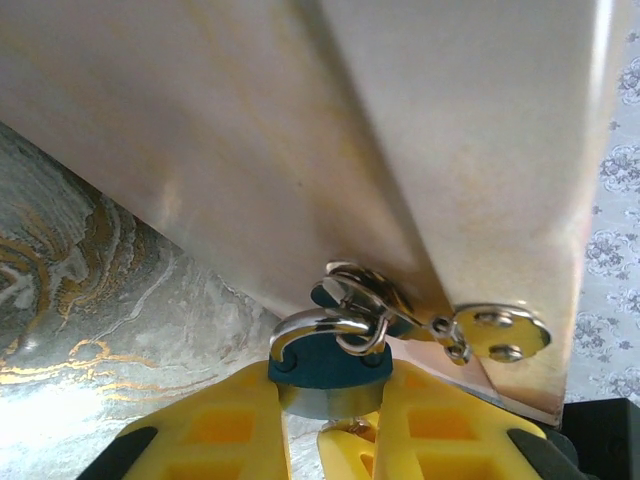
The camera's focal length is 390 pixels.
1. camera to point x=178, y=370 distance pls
12.7 cm
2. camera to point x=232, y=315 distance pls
14.1 cm
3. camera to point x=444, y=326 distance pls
7.8 cm
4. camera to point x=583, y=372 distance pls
53.7 cm
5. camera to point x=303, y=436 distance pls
19.3 cm
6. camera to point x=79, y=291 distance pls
9.8 cm
